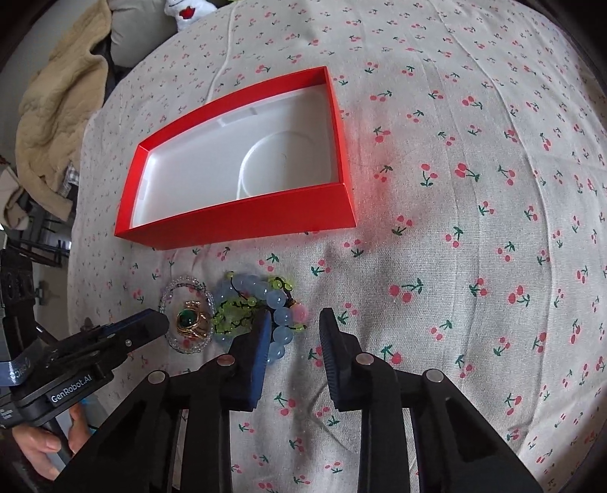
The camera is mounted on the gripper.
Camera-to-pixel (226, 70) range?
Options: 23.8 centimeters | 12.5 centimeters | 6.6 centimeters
23.8 centimeters
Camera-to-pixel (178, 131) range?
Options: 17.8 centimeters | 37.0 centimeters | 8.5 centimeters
17.8 centimeters
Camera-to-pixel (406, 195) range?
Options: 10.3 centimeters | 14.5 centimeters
14.5 centimeters
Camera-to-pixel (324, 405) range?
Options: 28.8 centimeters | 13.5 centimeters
13.5 centimeters
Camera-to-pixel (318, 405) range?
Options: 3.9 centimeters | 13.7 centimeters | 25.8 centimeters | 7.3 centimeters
13.7 centimeters
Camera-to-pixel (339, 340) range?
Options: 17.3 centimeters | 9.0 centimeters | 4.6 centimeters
9.0 centimeters
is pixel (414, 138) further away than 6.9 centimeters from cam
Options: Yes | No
Yes
